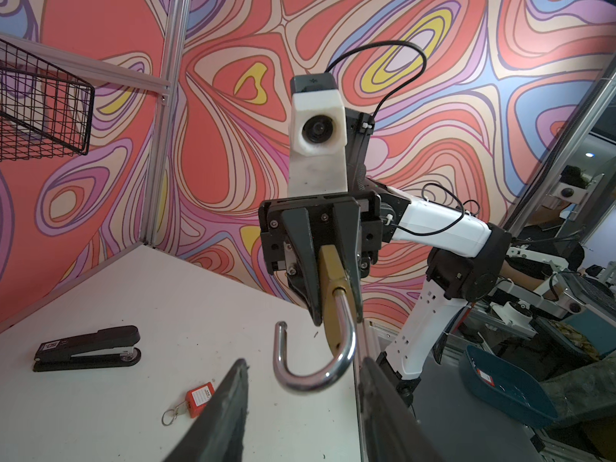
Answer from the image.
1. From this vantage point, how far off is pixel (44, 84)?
About 16.8in.
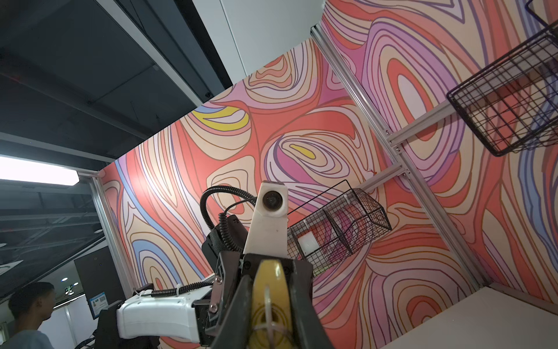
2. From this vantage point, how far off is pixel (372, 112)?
About 27.0in.
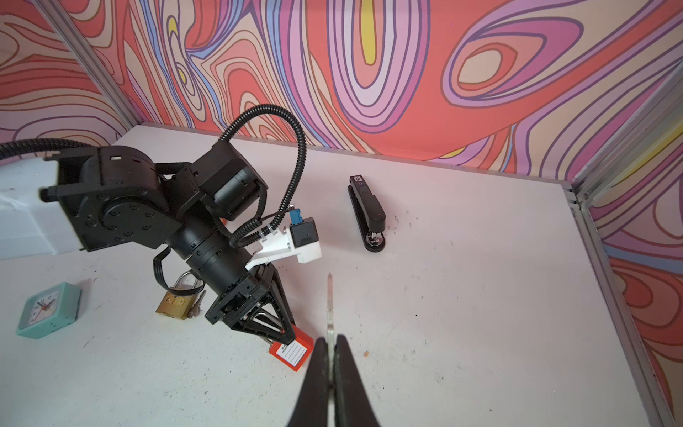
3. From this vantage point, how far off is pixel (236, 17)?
About 19.0in.
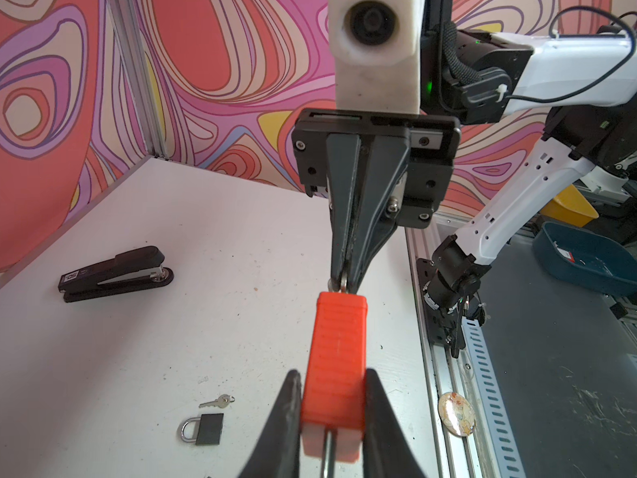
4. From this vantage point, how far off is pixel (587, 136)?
About 12.8in.
